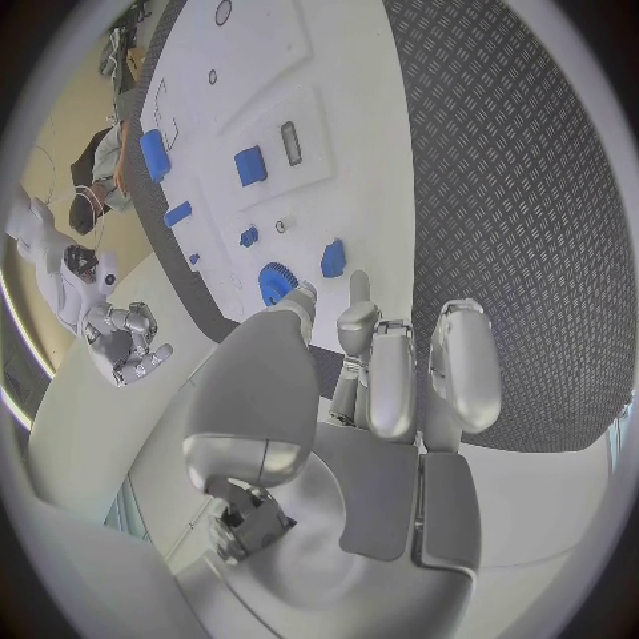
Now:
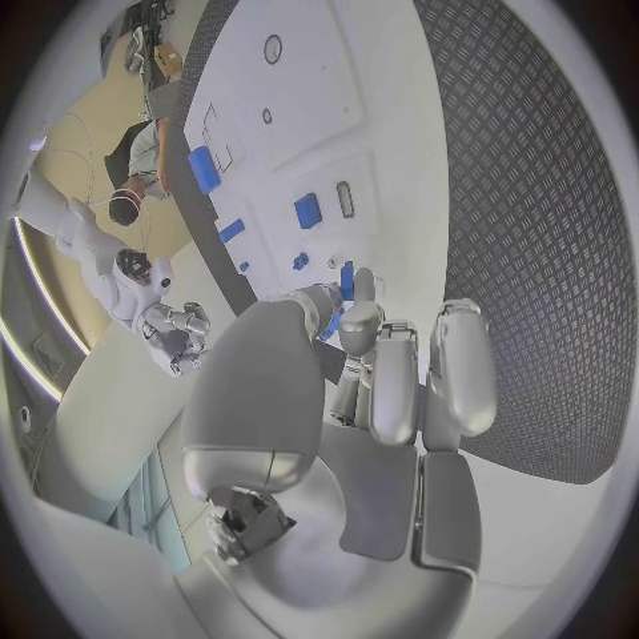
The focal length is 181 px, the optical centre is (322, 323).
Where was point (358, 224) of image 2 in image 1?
[307, 170]
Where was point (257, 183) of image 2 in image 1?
[203, 154]
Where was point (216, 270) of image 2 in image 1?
[172, 273]
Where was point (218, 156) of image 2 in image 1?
[167, 134]
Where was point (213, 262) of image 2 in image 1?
[169, 264]
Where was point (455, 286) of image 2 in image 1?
[427, 233]
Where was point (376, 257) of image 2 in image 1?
[330, 210]
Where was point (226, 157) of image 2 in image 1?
[173, 131]
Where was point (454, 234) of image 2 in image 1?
[420, 167]
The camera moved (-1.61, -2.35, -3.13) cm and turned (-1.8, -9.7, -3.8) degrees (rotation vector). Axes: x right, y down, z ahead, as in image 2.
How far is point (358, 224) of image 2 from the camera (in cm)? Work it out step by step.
Match in image 1: (307, 170)
Lens distortion: too large to triangulate
Depth by eye: about 13.6 cm
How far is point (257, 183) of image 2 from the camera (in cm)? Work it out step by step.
Match in image 1: (203, 154)
Lens distortion: too large to triangulate
Depth by eye: about 18.0 cm
